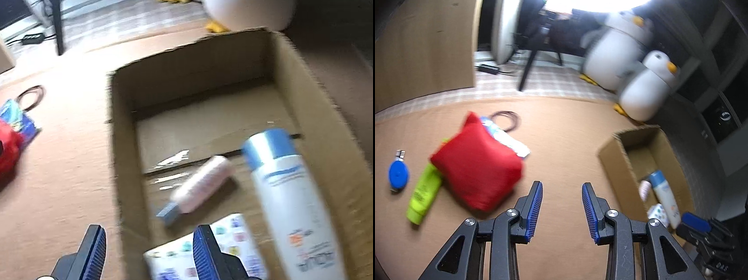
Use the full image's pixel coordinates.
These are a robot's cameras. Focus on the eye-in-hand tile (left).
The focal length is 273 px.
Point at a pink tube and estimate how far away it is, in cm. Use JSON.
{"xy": [202, 185], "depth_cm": 21.4}
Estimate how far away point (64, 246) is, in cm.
24.8
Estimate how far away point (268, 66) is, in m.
0.248
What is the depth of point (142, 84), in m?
0.260
